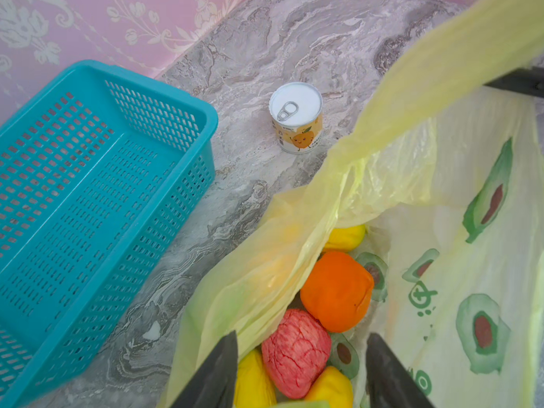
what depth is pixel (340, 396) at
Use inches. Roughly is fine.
About 9 inches
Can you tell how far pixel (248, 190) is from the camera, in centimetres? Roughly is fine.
About 39 centimetres
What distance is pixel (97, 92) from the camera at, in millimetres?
About 420 millimetres
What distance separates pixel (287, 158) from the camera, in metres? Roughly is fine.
About 0.40 metres
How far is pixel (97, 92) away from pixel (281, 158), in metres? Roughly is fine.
About 0.29 metres
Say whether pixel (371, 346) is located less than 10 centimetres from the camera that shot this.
Yep
